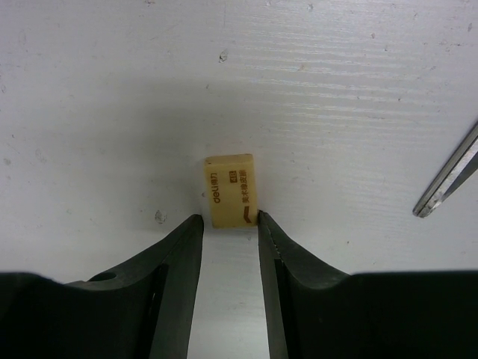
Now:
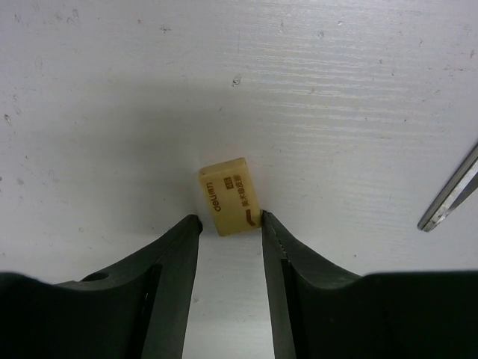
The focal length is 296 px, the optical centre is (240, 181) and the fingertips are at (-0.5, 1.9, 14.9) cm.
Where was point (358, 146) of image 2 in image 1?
[349, 127]
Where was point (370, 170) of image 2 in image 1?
[363, 152]
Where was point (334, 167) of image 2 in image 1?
[325, 148]
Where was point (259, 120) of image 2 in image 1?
[249, 100]
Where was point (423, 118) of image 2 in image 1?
[418, 97]
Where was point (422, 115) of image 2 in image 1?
[417, 94]
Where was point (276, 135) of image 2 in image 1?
[265, 114]
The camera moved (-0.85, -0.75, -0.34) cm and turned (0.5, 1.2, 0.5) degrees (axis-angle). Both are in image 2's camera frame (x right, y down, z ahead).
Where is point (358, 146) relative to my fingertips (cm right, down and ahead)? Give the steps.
Same point in image 1: (349, 127)
Lens distortion: small
Corrected for the turn = (349, 127) rotated by (-0.5, -1.2, -0.5) degrees = (341, 129)
Disparity in x = 341 − 358 = -17 px
Pixels from centre = 341 − 240 = 101 px
Depth = (focal length × move right − pixels from centre × move ahead) / disparity = (296 × (-0.85) − 101 × (-0.34)) / (-17) = (-251.6 − (-34.34)) / (-17) = -217.26 / (-17) = 12.8 cm
Right of the camera = (x − centre x) × depth / focal length = (358 − 240) × 12.8 / 296 = 5.1 cm
Down from the camera = (y − centre y) × depth / focal length = (146 − 181) × 12.8 / 296 = -1.5 cm
Offset = (right, down, depth) − fingertips = (5.1, -1.5, 12.8) − (-0.5, 1.9, 14.9) = (5.6, -3.4, -2.1) cm
Between the fingers? no
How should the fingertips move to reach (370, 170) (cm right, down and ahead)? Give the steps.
Same point in image 1: (363, 152)
Lens distortion: small
Corrected for the turn = (363, 152) rotated by (-0.5, -1.2, -0.5) degrees = (355, 154)
Disparity in y = 154 − 170 = -16 px
Pixels from centre = 154 − 181 = -27 px
Depth = (focal length × move down − pixels from centre × move ahead) / disparity = (296 × (-0.75) − (-27) × (-0.34)) / (-16) = (-222 − 9.18) / (-16) = -231.18 / (-16) = 14.4 cm
Right of the camera = (x − centre x) × depth / focal length = (370 − 240) × 14.4 / 296 = 6.3 cm
Down from the camera = (y − centre y) × depth / focal length = (170 − 181) × 14.4 / 296 = -0.5 cm
Offset = (right, down, depth) − fingertips = (6.3, -0.5, 14.4) − (-0.5, 1.9, 14.9) = (6.8, -2.4, -0.5) cm
Between the fingers? no
